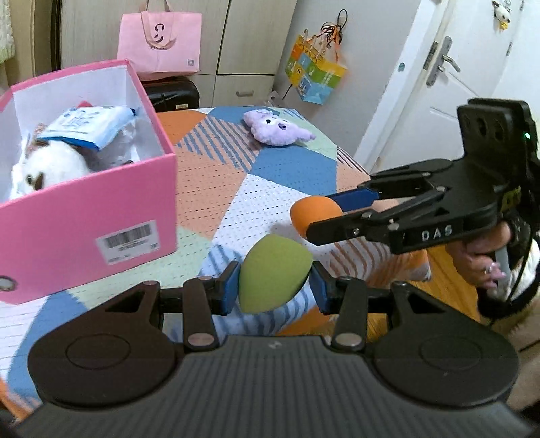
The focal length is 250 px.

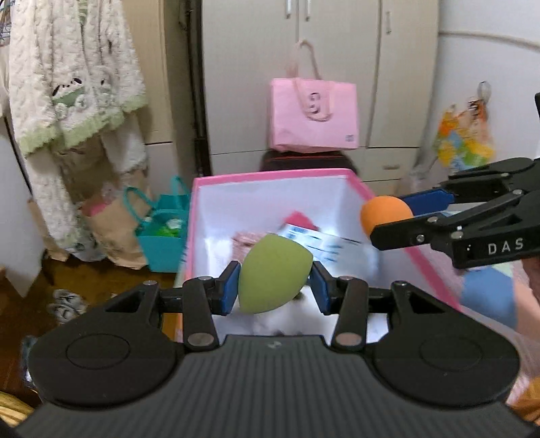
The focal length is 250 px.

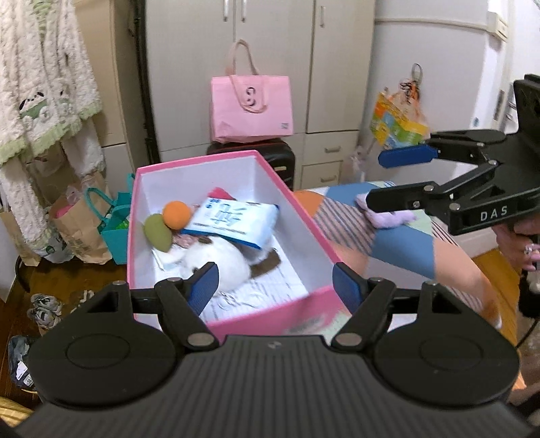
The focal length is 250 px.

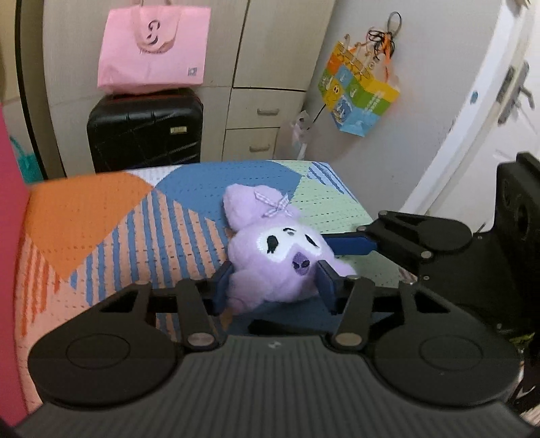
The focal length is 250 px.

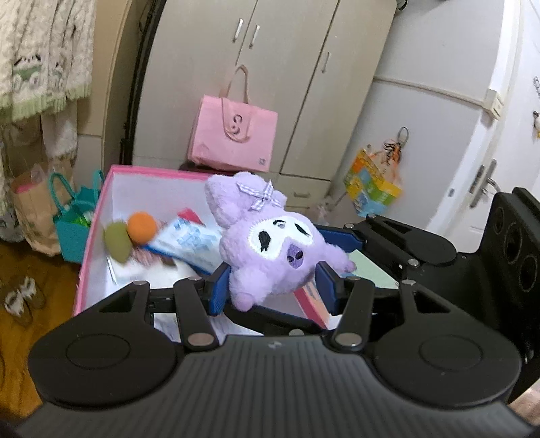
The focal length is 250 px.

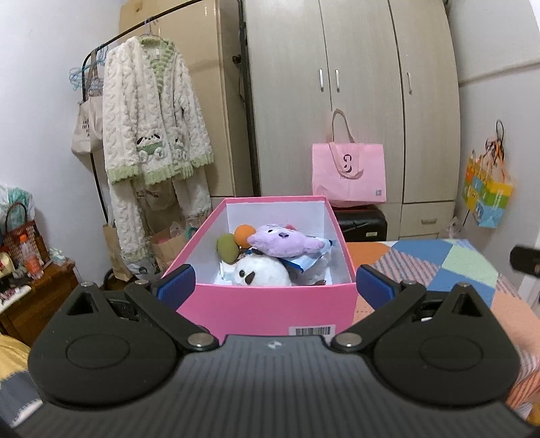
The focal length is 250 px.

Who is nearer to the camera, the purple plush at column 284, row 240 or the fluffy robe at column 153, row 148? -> the purple plush
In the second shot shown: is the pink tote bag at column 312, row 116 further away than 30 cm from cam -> yes
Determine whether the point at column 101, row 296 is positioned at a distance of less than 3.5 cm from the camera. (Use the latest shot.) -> no
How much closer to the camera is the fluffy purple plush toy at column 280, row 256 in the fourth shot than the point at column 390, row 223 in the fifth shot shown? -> 4.1 cm
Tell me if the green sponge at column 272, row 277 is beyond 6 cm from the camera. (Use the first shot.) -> yes
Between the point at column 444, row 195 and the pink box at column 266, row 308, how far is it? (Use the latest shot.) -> 126.7 cm
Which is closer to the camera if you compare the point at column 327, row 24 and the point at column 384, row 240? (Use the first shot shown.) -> the point at column 384, row 240
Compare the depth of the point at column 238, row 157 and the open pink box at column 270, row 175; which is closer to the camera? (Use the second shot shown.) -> the open pink box at column 270, row 175
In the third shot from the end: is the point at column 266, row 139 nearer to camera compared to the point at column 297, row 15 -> no
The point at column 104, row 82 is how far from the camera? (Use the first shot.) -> 28.1 cm
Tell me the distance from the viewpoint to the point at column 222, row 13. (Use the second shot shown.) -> 66.9 cm
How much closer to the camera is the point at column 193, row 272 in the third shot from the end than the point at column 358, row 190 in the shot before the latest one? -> 88.4 cm
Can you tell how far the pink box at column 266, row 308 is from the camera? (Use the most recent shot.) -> 23.3 cm
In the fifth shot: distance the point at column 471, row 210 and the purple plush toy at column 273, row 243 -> 104.8 cm
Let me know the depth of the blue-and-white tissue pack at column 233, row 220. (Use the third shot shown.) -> 34.0 cm
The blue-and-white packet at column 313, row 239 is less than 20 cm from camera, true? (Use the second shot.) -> no
